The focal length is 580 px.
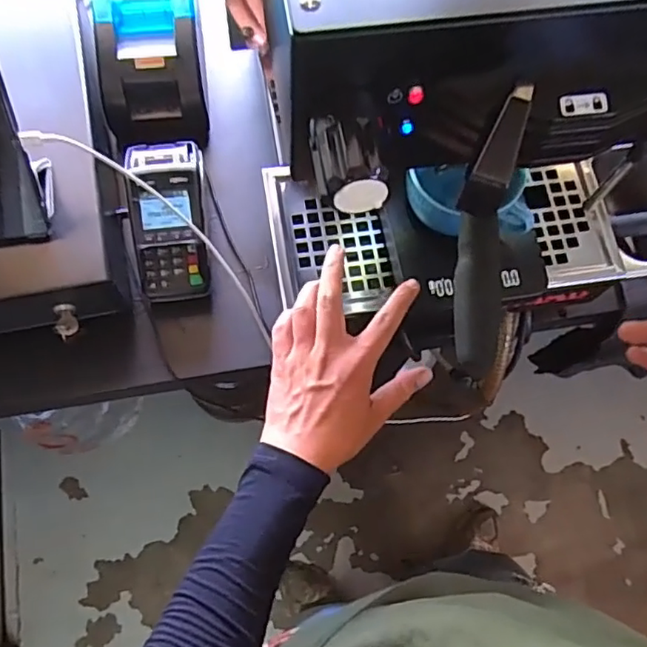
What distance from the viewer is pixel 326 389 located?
450 mm

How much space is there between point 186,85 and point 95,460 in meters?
1.10

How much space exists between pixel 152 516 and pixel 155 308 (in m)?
1.02

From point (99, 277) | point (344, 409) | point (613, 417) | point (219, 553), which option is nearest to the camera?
point (219, 553)

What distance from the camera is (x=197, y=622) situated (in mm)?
362

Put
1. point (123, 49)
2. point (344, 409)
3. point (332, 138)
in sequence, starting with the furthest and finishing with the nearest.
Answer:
point (123, 49) > point (344, 409) > point (332, 138)

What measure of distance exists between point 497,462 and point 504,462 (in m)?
0.02

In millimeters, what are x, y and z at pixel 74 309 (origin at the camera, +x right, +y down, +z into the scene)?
(-248, -13, 569)

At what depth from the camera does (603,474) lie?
1.50m

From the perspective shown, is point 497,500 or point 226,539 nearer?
point 226,539

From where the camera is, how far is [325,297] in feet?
1.54

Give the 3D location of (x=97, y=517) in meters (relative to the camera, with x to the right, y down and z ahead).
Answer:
(-0.578, 0.497, 1.421)

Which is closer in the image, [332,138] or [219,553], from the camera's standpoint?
[332,138]

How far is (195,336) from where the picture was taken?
623mm

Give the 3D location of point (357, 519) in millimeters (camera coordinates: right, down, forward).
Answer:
(87, 504, 1452)

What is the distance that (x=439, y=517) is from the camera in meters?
1.46

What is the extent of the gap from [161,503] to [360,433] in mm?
1149

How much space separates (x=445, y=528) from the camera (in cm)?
145.1

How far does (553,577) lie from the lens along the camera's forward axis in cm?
146.7

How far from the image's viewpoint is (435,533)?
1447mm

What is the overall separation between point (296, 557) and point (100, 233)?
1094mm

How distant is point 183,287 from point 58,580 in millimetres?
1141

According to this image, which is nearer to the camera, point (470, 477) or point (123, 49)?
point (123, 49)
